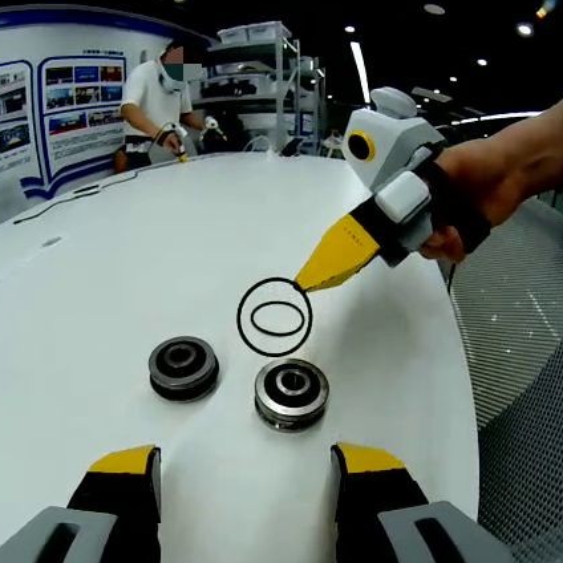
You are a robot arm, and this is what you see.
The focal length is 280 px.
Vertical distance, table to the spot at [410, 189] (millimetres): 118
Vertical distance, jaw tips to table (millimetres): 22
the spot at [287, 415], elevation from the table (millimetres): 18
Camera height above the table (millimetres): 140
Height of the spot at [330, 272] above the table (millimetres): 71
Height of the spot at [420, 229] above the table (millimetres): 94
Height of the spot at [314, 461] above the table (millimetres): 0
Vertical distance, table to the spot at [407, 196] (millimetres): 114
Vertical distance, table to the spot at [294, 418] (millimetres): 16
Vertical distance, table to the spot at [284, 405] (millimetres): 18
